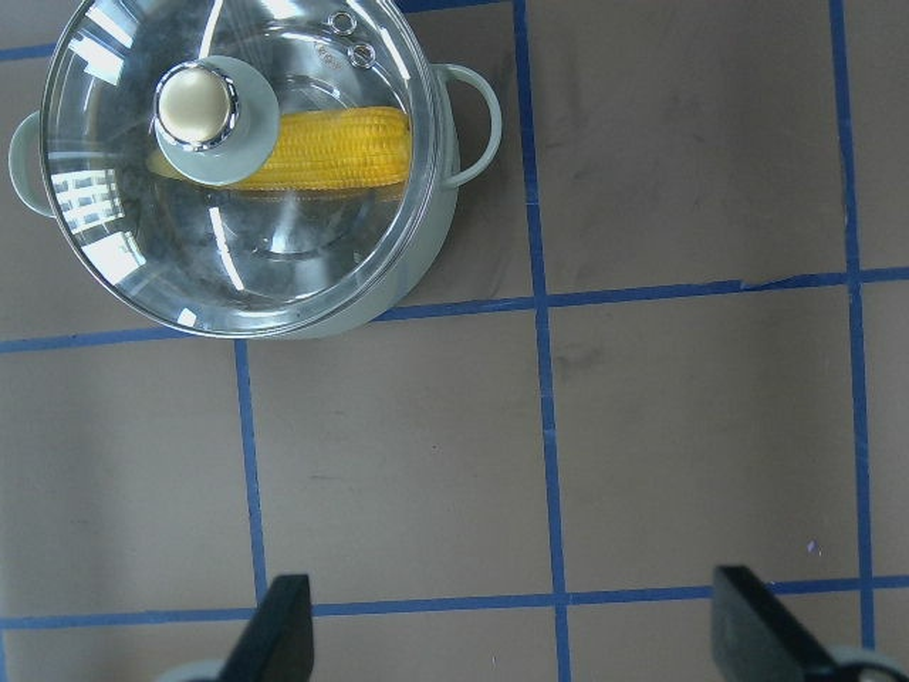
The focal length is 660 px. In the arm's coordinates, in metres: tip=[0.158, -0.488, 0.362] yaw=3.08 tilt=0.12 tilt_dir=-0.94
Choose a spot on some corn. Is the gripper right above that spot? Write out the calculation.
Corn: at (350, 147)
Where the gripper would land: (510, 414)
Error right in the picture ~ -0.101 m
Error up in the picture ~ 0.185 m
Picture right, in the arm's axes = (cos(yaw), sin(yaw)) = (cos(3.08), sin(3.08)) = (-0.998, 0.062)
Picture up, in the arm's axes = (-sin(yaw), cos(yaw)) = (-0.062, -0.998)
Move = error right * picture right + error up * picture up = -0.101 * (-0.998, 0.062) + 0.185 * (-0.062, -0.998) = (0.089, -0.191) m
Target = tip + move = (0.158, -0.488) + (0.089, -0.191) = (0.247, -0.679) m
Length of the move = sqrt(0.089**2 + (-0.191)**2) = 0.211 m
Lined up (within 0.02 m)? 0.211 >= 0.02, so no
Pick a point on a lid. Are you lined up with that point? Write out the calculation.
Lid: at (128, 240)
Where the gripper would land: (510, 414)
Error right in the picture ~ -0.240 m
Error up in the picture ~ 0.126 m
Picture right, in the arm's axes = (cos(yaw), sin(yaw)) = (cos(3.08), sin(3.08)) = (-0.998, 0.062)
Picture up, in the arm's axes = (-sin(yaw), cos(yaw)) = (-0.062, -0.998)
Move = error right * picture right + error up * picture up = -0.240 * (-0.998, 0.062) + 0.126 * (-0.062, -0.998) = (0.232, -0.141) m
Target = tip + move = (0.158, -0.488) + (0.232, -0.141) = (0.390, -0.629) m
Length of the move = sqrt(0.232**2 + (-0.141)**2) = 0.271 m
Lined up (within 0.02 m)? 0.271 >= 0.02, so no
